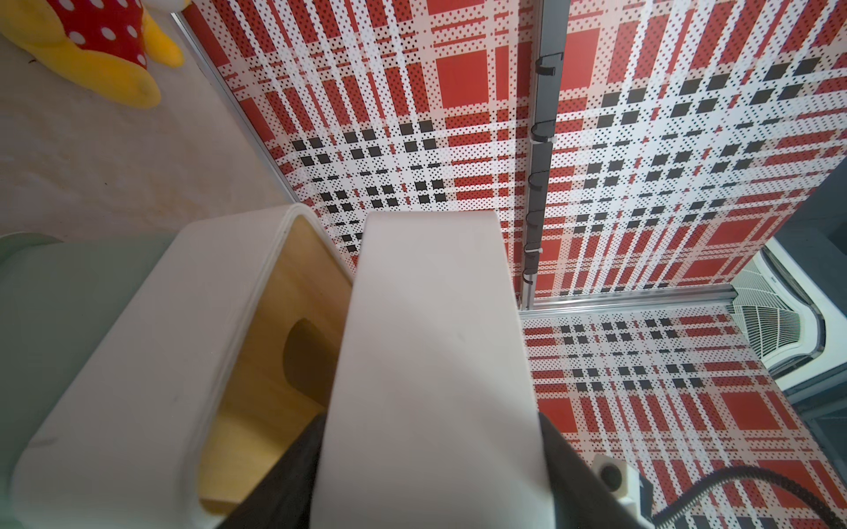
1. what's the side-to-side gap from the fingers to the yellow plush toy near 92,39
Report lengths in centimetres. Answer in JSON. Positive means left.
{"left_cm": 26.4}
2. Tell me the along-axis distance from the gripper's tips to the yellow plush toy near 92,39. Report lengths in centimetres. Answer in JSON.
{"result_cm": 22.0}
